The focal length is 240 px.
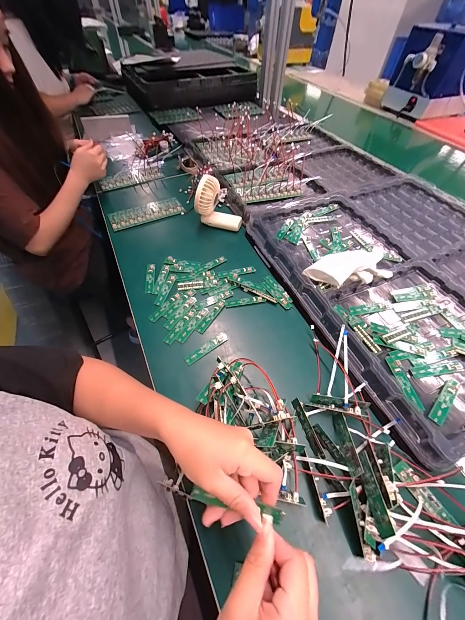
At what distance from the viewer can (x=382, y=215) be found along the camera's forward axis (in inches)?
24.72

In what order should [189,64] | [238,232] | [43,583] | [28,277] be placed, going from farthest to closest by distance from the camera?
[189,64]
[28,277]
[238,232]
[43,583]

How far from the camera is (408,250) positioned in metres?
0.521

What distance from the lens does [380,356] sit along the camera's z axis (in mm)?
395

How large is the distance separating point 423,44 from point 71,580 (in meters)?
1.798

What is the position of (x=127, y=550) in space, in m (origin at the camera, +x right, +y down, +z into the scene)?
(-0.097, 0.222, 0.223)

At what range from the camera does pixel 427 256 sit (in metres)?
0.507

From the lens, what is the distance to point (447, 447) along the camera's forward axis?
305mm

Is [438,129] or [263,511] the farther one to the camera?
[438,129]

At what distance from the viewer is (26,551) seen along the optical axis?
164 millimetres

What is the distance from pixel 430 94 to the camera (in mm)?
1056

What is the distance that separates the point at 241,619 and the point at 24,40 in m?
1.543

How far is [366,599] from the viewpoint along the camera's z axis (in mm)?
262

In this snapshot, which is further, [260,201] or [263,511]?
[260,201]

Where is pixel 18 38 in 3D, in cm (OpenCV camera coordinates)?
(-74.8, -94.7, 84.1)

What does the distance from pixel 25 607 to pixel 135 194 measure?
83.0 centimetres

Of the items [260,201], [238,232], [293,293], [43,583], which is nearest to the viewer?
[43,583]

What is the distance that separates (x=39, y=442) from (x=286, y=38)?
1.554m

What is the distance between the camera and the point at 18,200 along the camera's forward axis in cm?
55.3

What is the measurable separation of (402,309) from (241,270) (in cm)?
32.4

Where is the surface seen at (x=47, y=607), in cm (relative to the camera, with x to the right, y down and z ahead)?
(-12.1, 19.4, 15.7)

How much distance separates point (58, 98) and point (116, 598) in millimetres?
1547
